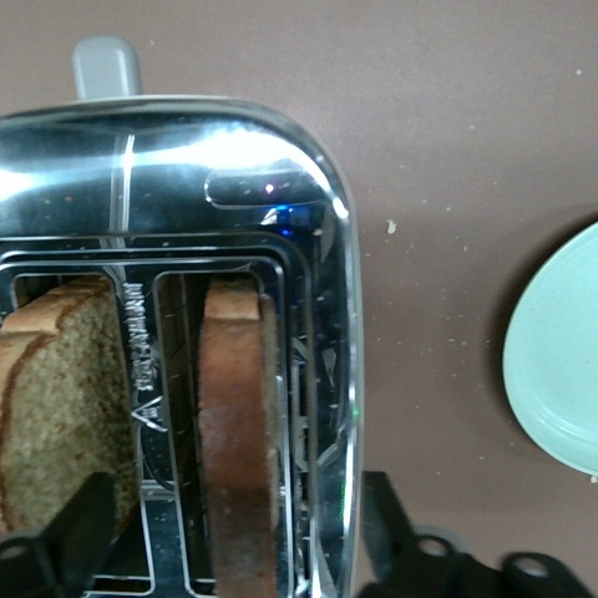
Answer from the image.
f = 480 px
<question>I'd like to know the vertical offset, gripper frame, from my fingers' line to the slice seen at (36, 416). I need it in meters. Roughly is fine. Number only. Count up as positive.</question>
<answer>0.03</answer>
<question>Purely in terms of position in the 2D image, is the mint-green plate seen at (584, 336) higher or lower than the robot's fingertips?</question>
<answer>higher</answer>
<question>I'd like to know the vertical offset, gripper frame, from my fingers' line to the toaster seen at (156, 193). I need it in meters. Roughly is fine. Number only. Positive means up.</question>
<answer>0.10</answer>
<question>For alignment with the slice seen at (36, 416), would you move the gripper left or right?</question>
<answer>left</answer>
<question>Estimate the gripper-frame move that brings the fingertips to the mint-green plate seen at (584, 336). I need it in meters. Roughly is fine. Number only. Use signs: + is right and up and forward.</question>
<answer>(0.23, 0.02, 0.17)</answer>
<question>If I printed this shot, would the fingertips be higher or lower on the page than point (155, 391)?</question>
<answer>lower</answer>
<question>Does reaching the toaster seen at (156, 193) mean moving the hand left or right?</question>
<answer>left</answer>
